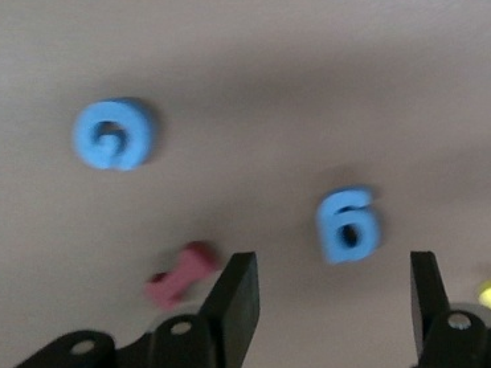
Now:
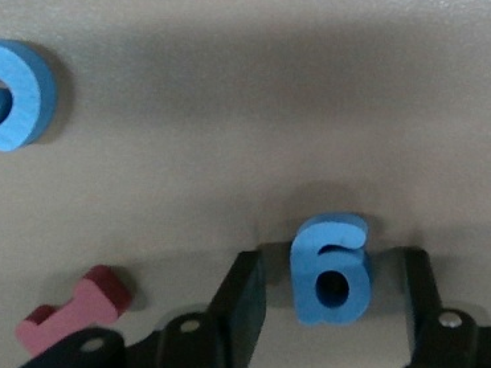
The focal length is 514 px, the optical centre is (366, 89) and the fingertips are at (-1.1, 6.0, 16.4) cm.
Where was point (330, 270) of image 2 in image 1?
[346, 224]
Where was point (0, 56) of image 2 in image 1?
[117, 109]
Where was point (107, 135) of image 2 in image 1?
[190, 152]
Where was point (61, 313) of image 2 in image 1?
[169, 276]
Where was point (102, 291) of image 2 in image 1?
[197, 258]
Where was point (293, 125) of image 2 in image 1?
[315, 129]
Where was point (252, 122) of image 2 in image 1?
[288, 130]
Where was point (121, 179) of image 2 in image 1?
[202, 180]
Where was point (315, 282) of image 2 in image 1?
[335, 234]
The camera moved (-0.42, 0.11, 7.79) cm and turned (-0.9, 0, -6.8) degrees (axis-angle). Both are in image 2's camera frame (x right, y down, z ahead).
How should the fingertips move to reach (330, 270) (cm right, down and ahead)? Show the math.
Same point in image 1: (346, 224)
Lens distortion: small
With the camera's turn undone = (346, 224) rotated by (0.9, 0, 6.8) degrees = (331, 212)
Parallax in y = 212 - 270 = -58 px
Pixels from centre = 212 - 89 = 123 px
Depth = (focal length * move down - pixels from centre * move ahead) / parallax = (514 * 0.11 - 123 * 7.79) / (-58) = (56.54 - 958.17) / (-58) = -901.63 / (-58) = 15.5 cm
Right of the camera = (x - centre x) * depth / focal length = (330 - 366) * 15.5 / 514 = -1.1 cm
Down from the camera = (y - centre y) * depth / focal length = (270 - 89) * 15.5 / 514 = 5.5 cm
Offset = (right, down, depth) - fingertips = (-1.1, 5.5, 15.5) - (-1.1, 6.0, 16.4) = (0.0, -0.5, -0.9) cm
Would closing now pinch that exact spot? yes
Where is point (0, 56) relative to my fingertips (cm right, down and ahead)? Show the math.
Same point in image 1: (117, 109)
Lens distortion: small
With the camera's turn undone = (117, 109) rotated by (0.9, 0, 6.8) degrees = (117, 71)
Parallax in x = 117 - 0 = 117 px
Pixels from centre = 117 - 366 = -249 px
Depth = (focal length * move right - pixels from centre * move ahead) / parallax = (514 * (-0.42) - (-249) * 7.79) / 117 = (-215.88 - (-1939.71)) / 117 = 1723.83 / 117 = 14.7 cm
Right of the camera = (x - centre x) * depth / focal length = (0 - 366) * 14.7 / 514 = -10.5 cm
Down from the camera = (y - centre y) * depth / focal length = (56 - 89) * 14.7 / 514 = -0.9 cm
Offset = (right, down, depth) - fingertips = (-10.5, -0.9, 14.7) - (-1.1, 6.0, 16.4) = (-9.4, -6.9, -1.7) cm
Would closing now pinch that exact spot? no
